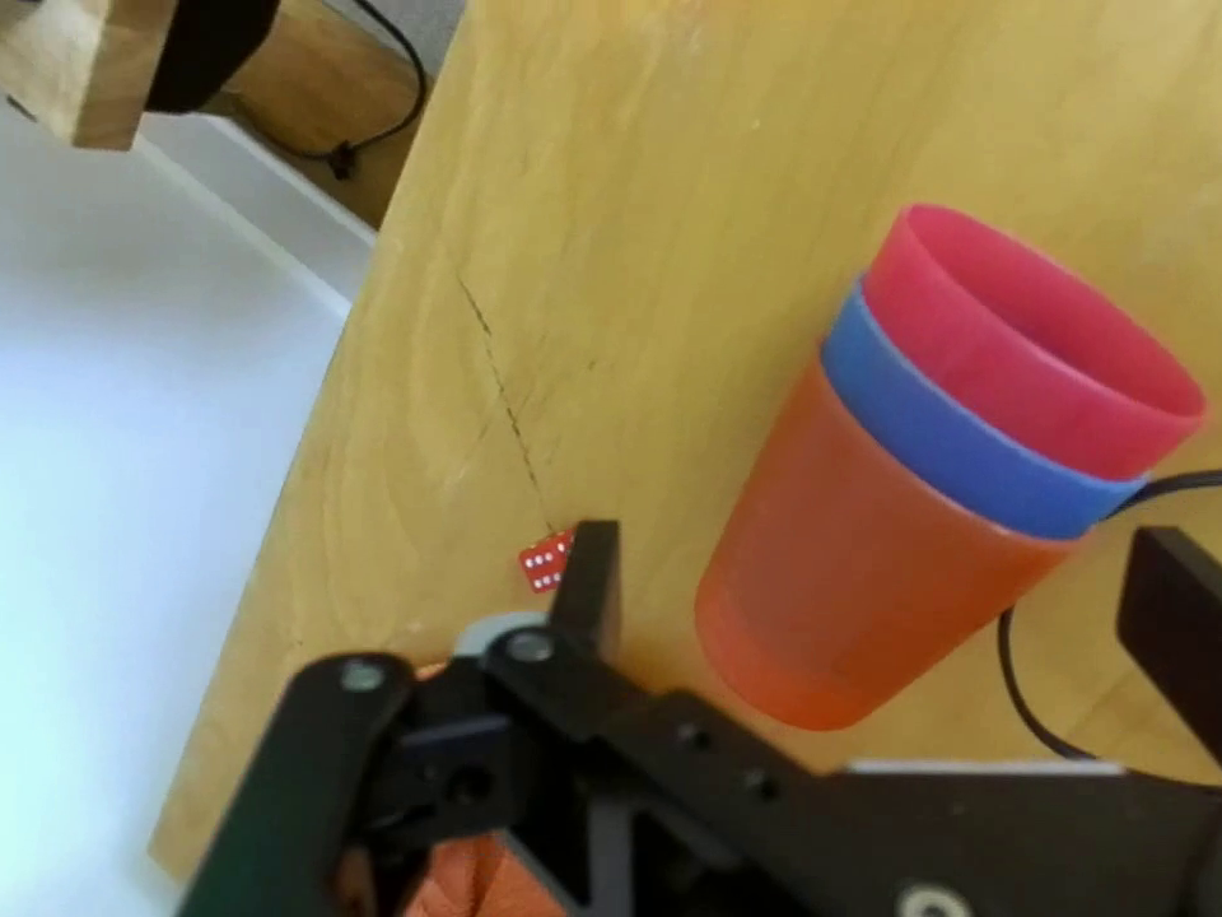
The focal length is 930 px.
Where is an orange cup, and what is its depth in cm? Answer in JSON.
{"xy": [853, 562], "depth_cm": 20.2}
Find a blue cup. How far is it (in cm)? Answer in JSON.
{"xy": [969, 427], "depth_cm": 17.8}
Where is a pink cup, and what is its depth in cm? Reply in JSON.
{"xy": [1018, 343], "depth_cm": 16.9}
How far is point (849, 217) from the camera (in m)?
0.253
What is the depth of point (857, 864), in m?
0.073
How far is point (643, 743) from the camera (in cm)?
9.1
